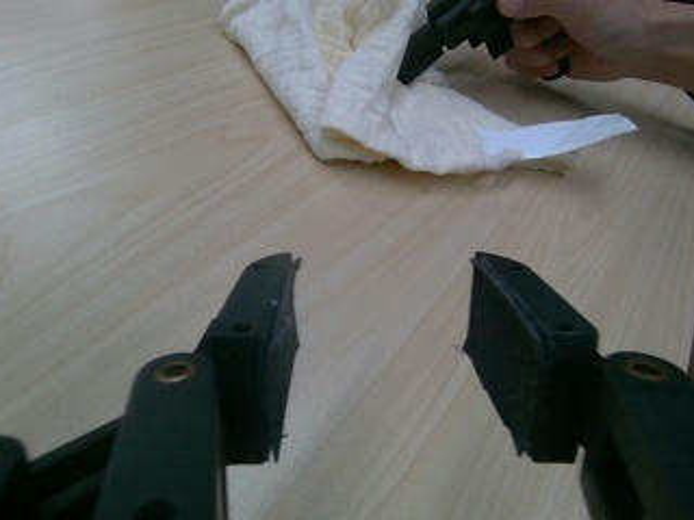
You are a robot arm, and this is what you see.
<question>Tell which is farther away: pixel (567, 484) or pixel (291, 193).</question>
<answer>pixel (291, 193)</answer>
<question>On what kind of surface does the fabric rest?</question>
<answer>A light wood-grain surface</answer>
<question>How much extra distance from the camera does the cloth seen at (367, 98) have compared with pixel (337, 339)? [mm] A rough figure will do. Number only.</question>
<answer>72</answer>
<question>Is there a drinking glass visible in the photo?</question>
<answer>No, there is no drinking glass visible in the photo.</answer>
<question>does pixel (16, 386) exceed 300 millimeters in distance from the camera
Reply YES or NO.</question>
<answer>NO</answer>
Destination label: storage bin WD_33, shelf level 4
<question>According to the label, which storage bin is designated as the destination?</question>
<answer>The designated storage bin is WD_33.</answer>
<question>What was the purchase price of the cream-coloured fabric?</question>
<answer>The purchase price of the fabric cannot be determined from the photo.</answer>
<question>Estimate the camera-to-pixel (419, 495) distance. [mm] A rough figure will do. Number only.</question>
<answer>156</answer>
